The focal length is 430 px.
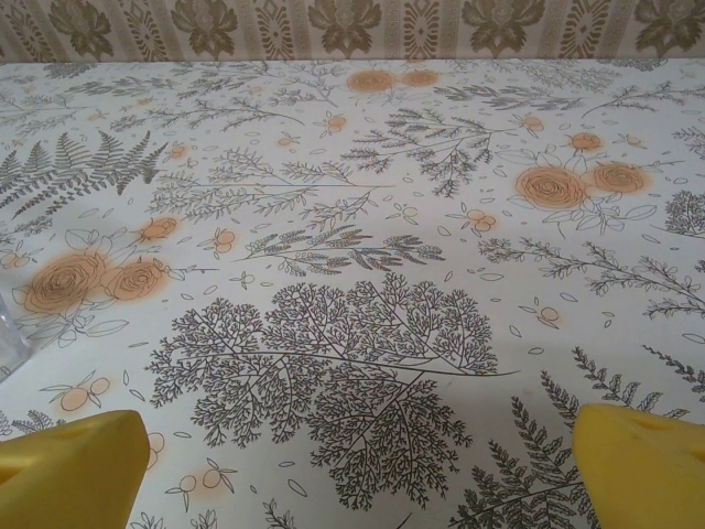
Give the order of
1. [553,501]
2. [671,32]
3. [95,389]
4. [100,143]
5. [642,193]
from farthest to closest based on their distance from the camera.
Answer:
[671,32]
[100,143]
[642,193]
[95,389]
[553,501]

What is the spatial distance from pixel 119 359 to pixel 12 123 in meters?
0.292

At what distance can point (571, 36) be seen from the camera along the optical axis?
1.242 ft

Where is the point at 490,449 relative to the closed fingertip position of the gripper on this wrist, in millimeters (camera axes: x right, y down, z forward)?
(50, 34, 68)

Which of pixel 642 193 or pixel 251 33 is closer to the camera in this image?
pixel 642 193

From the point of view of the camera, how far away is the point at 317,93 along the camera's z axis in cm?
35.2

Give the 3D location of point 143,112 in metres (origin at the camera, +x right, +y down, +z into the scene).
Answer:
(-0.176, -0.125, 0.354)

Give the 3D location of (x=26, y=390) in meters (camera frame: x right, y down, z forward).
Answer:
(-0.149, 0.057, 0.192)

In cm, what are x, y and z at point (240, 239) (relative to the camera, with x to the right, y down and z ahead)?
(-6.6, -1.4, 24.6)

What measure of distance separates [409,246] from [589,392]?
108 mm

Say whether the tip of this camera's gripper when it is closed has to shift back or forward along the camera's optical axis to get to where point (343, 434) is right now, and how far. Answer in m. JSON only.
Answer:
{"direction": "forward", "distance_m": 0.076}

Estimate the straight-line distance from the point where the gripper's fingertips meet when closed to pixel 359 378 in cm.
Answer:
9.2

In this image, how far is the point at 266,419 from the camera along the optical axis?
0.175 meters

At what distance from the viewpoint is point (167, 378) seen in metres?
0.191

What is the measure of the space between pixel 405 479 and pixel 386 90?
28.9cm

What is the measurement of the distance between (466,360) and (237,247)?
138 mm

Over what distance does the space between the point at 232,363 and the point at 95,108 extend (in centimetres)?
30.1

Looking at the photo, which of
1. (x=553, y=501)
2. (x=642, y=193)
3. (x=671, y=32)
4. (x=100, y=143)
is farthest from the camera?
(x=671, y=32)

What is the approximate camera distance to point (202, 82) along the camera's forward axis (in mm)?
383

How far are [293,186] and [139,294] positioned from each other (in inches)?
4.35

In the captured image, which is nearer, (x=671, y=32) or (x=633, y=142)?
(x=633, y=142)

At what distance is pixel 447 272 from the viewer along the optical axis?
8.61 inches

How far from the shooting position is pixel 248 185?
279mm

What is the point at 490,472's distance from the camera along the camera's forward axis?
0.511 feet

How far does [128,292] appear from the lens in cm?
22.6

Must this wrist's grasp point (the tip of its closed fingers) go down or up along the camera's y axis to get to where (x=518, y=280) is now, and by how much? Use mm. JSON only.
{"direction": "up", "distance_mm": 28}
